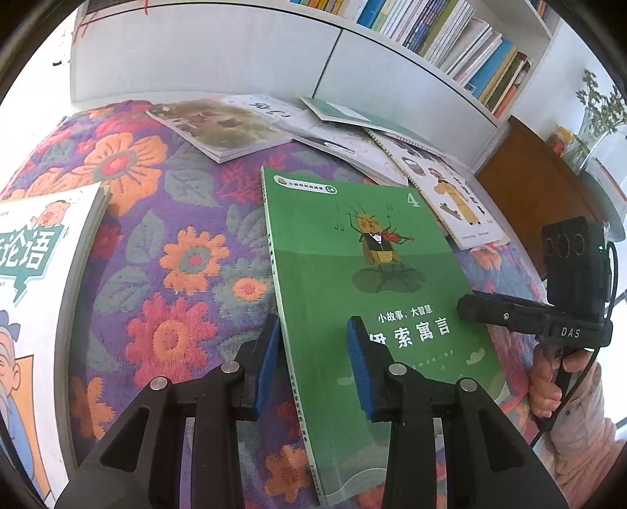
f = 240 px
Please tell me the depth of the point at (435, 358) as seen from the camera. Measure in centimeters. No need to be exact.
about 13 cm
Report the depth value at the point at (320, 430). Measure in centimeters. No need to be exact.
about 9 cm
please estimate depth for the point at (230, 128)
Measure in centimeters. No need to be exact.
about 21 cm
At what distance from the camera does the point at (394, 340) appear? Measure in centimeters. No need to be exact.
about 13 cm
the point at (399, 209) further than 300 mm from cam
no
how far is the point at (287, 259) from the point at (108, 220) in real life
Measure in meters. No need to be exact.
about 0.12 m
